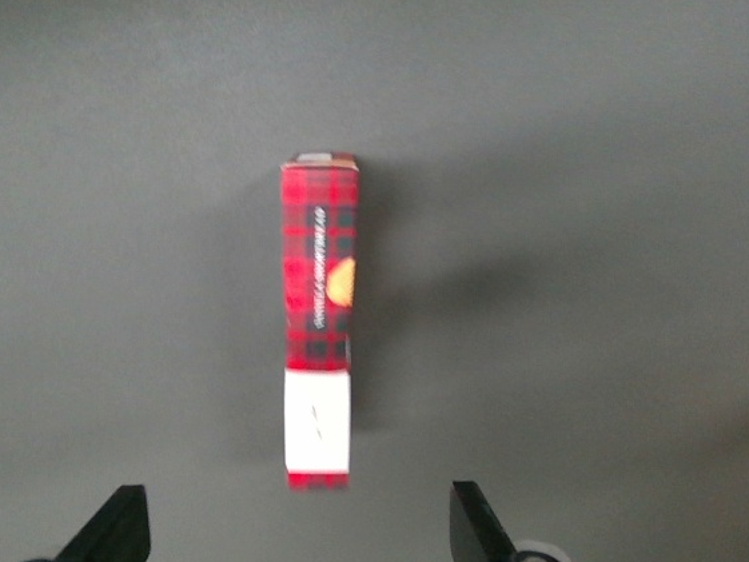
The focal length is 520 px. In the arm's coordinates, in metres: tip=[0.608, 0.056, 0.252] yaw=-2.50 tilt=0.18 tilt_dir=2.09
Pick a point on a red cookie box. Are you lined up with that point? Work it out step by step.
Red cookie box: pixel (319, 321)
Spot straight below the gripper: (316, 325)
Offset right in the image ≈ 0.003 m
Offset up in the image ≈ 0.003 m
Image right, in the arm's axes = (cos(yaw), sin(yaw)) = (cos(-2.50), sin(-2.50)) = (-0.801, -0.598)
Image up, in the arm's axes = (-sin(yaw), cos(yaw)) = (0.598, -0.801)
Move = offset right × image right + offset up × image up = 0.003 × (-0.801, -0.598) + 0.003 × (0.598, -0.801) = (-0.001, -0.004) m
Goal = tip + move = (0.608, 0.056) + (-0.001, -0.004) = (0.607, 0.052) m
Length of the move = √((-0.001)² + (-0.004)²) = 0.004 m
Lined up (within 0.02 m)? 0.004 < 0.02, so yes
